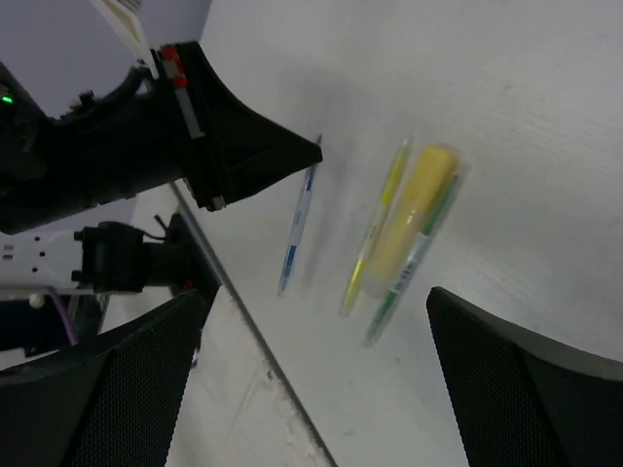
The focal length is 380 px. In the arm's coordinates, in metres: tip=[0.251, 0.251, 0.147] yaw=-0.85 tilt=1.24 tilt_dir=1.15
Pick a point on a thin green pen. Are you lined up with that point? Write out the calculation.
Thin green pen: at (409, 277)
Going straight down, the gripper lands at: (486, 291)
Offset right in the picture ≈ -0.055 m
Offset up in the picture ≈ 0.011 m
Picture right, in the arm's axes = (cos(yaw), sin(yaw)) = (cos(-0.85), sin(-0.85)) = (0.660, -0.751)
Picture up, in the arm's axes = (-sin(yaw), cos(yaw)) = (0.751, 0.660)
Move = offset right · picture right + offset up · picture up = -0.055 · (0.660, -0.751) + 0.011 · (0.751, 0.660) = (-0.028, 0.049) m
Target = tip + move = (0.251, 0.251) + (-0.028, 0.049) = (0.223, 0.300) m
Distance to move = √((-0.028)² + 0.049²) = 0.056 m
Lined up (within 0.02 m)? 0.056 ≥ 0.02, so no
